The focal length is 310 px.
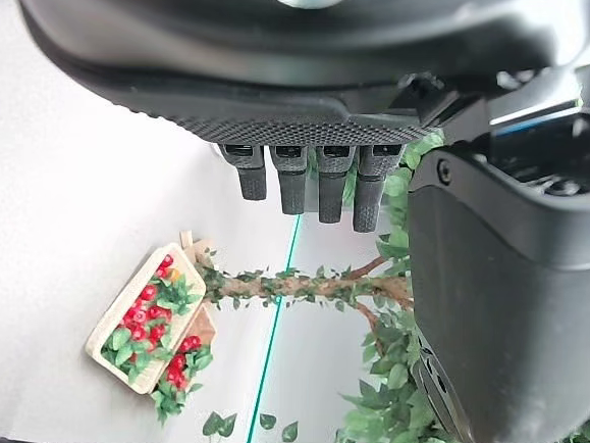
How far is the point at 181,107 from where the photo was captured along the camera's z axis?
6.6 centimetres

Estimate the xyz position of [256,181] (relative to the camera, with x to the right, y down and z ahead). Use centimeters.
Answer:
(-2.1, -2.2, 17.2)

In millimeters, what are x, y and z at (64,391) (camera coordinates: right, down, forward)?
(-646, 477, 874)

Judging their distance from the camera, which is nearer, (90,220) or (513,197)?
(513,197)

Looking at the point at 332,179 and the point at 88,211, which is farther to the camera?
the point at 88,211

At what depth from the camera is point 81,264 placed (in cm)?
95.4

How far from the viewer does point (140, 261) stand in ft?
3.981

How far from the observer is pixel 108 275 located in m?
1.056

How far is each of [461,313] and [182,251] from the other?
4.978 ft

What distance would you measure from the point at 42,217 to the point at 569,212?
3.503 ft

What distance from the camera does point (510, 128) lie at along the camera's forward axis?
0.062 metres

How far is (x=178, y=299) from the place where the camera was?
127.4 centimetres

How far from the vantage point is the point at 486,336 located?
0.214 ft

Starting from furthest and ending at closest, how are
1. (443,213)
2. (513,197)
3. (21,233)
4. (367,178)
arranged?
1. (21,233)
2. (367,178)
3. (443,213)
4. (513,197)

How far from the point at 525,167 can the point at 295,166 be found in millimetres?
99

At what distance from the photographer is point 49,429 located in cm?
82.3

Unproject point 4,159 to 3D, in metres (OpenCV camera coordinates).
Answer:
(-0.679, -0.142, 0.767)

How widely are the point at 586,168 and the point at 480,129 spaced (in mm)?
21

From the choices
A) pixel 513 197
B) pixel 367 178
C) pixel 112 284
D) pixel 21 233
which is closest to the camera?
pixel 513 197

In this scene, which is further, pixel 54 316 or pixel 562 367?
pixel 54 316

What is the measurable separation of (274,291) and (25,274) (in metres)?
0.890

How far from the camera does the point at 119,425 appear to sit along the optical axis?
3.497 ft
